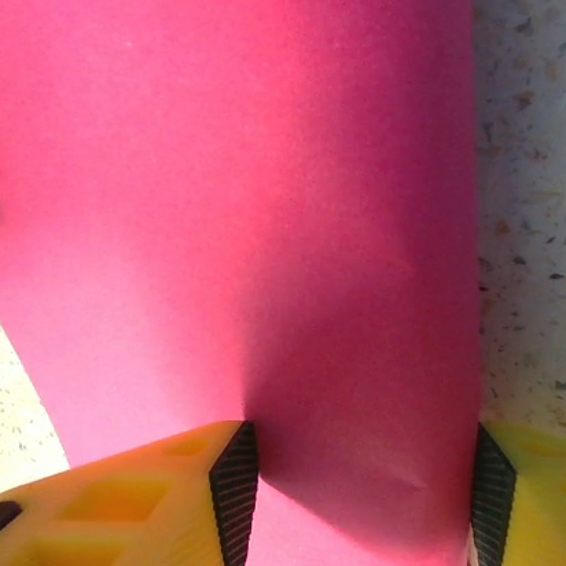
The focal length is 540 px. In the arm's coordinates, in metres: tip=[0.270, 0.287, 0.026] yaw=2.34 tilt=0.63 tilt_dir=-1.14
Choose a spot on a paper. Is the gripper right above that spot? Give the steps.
Paper: at (256, 188)
Where the gripper would land: (360, 447)
Gap right in the picture ~ -0.005 m
Gap up in the picture ~ 0.047 m
Picture right, in the arm's axes = (cos(yaw), sin(yaw)) = (cos(2.34), sin(2.34)) = (-0.696, 0.718)
Picture up, in the arm's axes = (-sin(yaw), cos(yaw)) = (-0.718, -0.696)
Move = gap right * picture right + gap up * picture up = -0.005 * (-0.696, 0.718) + 0.047 * (-0.718, -0.696) = (-0.030, -0.036) m
New position = tip + move = (0.270, 0.287) + (-0.030, -0.036) = (0.240, 0.251) m
Distance to move = sqrt((-0.030)**2 + (-0.036)**2) = 0.047 m
Lined up (within 0.02 m)? 0.047 >= 0.02, so no
